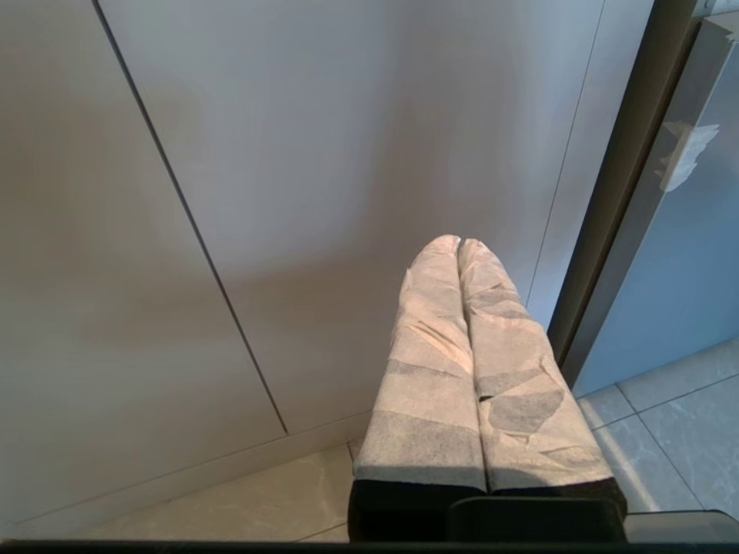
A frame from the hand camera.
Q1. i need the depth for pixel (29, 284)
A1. 51.1 centimeters

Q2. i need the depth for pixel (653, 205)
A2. 64.6 centimeters

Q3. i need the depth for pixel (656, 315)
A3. 87.4 centimeters

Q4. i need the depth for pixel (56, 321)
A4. 55.4 centimeters

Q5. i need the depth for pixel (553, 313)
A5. 96.7 centimeters

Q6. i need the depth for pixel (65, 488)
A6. 80.1 centimeters

